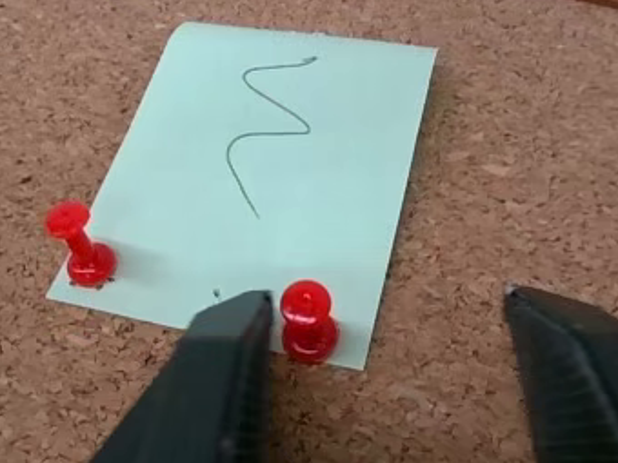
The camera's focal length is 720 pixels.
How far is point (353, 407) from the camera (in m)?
0.099
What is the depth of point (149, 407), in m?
0.071
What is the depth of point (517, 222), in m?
0.121
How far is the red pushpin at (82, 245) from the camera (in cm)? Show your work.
True size ≈ 1.5 cm
Edge pixels: (62, 201), (101, 285)
Size in the image = √((101 − 62)² + (285 − 201)²) = 93 px
Depth = focal length × true size / size in the image = 720 × 1.5 / 93 = 11.6 cm
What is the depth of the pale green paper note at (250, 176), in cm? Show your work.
True size ≈ 5.0 cm
Edge pixels: (122, 147), (399, 210)
Size in the image = √((399 − 122)² + (210 − 147)²) = 284 px
Depth = focal length × true size / size in the image = 720 × 5.0 / 284 = 12.7 cm
